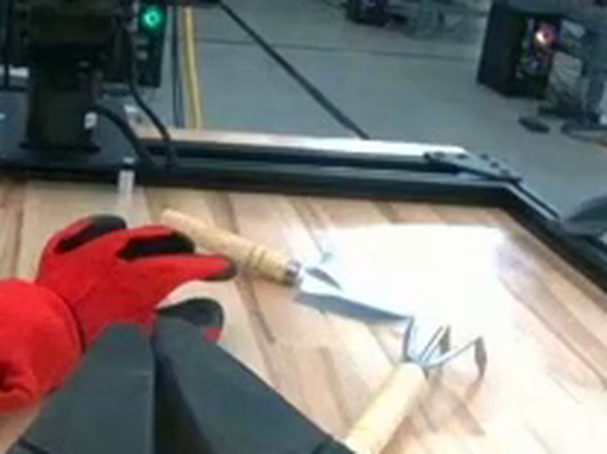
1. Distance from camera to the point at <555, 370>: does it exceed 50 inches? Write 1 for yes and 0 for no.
0
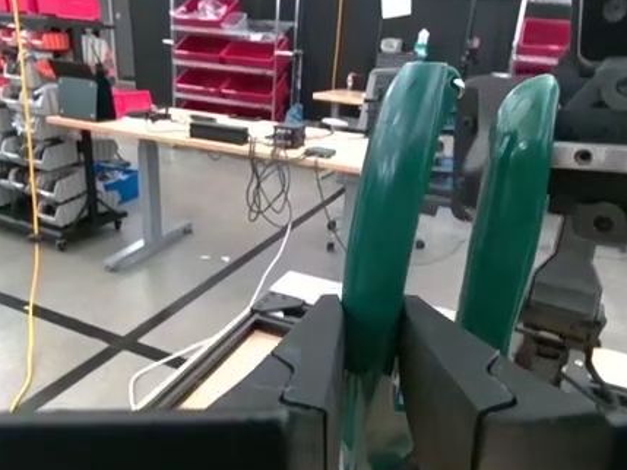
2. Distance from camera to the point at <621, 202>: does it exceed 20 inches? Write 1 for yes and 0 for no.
0
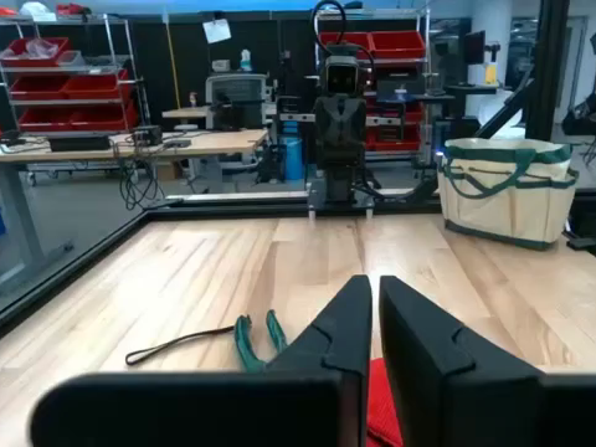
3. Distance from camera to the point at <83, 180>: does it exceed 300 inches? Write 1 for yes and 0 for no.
0
